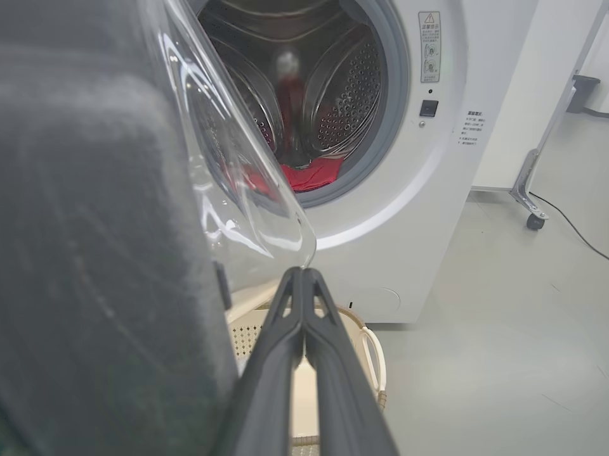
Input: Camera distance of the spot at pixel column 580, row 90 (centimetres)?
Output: 230.9
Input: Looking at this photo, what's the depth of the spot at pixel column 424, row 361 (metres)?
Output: 0.607
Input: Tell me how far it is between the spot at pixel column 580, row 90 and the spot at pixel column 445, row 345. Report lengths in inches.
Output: 109.2
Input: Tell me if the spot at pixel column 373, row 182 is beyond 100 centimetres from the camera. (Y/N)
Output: N.
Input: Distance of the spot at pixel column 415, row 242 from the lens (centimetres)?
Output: 51.5
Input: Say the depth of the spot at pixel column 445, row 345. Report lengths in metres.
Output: 0.641
